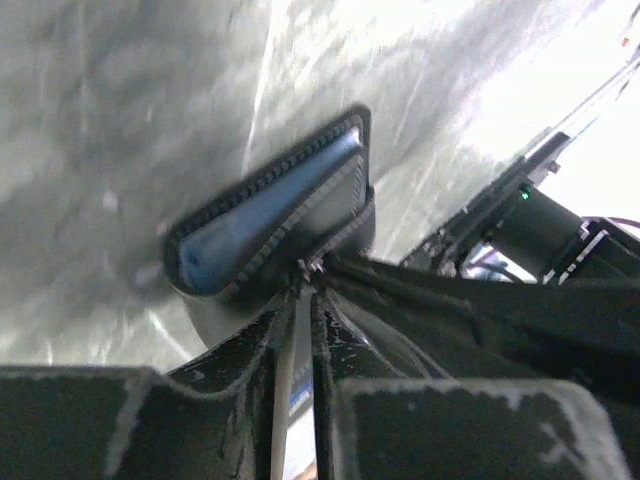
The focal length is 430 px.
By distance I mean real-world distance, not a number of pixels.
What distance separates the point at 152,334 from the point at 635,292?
0.134 meters

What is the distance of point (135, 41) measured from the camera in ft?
0.249

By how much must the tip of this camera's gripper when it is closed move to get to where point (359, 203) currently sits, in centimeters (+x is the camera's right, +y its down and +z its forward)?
(2.0, -3.1, 0.7)

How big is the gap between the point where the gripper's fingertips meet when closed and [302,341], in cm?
3.5

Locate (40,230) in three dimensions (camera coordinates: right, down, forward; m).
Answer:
(-0.056, -0.002, 0.085)

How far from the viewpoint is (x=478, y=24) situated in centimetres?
16.1

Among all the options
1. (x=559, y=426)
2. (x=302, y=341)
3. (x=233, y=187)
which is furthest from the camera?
(x=302, y=341)

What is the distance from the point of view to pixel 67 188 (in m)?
0.084

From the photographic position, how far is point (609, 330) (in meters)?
0.100

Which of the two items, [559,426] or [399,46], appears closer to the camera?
[559,426]

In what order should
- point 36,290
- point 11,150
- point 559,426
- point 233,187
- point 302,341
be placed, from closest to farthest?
point 559,426
point 11,150
point 36,290
point 233,187
point 302,341

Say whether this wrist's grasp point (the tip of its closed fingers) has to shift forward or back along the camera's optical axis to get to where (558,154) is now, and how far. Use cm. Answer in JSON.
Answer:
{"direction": "forward", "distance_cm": 26.8}

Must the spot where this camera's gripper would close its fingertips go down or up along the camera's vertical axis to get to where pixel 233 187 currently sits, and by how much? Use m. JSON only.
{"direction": "up", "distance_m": 0.033}

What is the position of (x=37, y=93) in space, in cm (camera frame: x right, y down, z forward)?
(-4.6, -2.4, 7.0)

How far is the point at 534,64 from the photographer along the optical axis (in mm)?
234

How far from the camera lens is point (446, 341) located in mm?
120

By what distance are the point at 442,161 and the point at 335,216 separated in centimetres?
10.4

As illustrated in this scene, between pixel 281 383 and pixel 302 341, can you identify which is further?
pixel 302 341

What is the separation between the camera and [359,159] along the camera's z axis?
0.145 m

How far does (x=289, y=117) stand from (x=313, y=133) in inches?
0.55

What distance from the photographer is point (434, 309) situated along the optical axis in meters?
0.127

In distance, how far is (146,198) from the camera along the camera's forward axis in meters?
0.100

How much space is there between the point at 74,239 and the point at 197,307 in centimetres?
4.3

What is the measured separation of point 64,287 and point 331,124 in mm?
85

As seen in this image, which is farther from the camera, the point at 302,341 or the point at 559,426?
the point at 302,341

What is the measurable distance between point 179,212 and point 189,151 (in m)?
0.018

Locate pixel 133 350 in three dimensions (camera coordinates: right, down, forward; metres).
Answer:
(-0.058, 0.034, 0.133)
